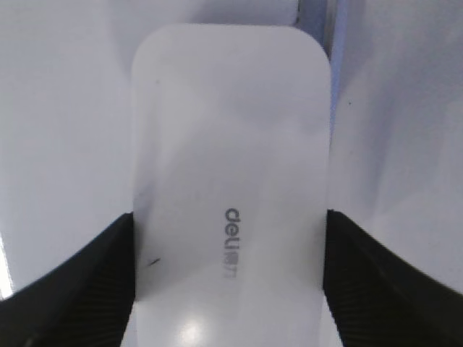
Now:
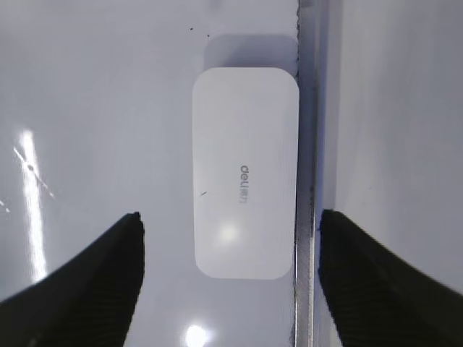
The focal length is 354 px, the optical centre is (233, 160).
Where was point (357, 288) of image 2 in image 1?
on the gripper
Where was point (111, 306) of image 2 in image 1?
on the gripper
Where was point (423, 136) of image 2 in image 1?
out of view
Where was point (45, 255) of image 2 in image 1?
out of view
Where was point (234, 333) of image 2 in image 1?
out of view
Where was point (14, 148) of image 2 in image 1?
out of view
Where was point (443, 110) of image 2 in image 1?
out of view
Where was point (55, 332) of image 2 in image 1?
on the gripper
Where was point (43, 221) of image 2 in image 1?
out of view
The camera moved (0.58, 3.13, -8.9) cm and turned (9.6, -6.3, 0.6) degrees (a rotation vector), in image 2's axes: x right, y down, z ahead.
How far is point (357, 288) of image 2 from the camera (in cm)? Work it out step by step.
In image 1: it moves with the camera, so can't triangulate
Estimated depth ≈ 9.1 cm
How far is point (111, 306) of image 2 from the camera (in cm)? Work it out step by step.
In image 1: it moves with the camera, so can't triangulate
Estimated depth ≈ 9.2 cm
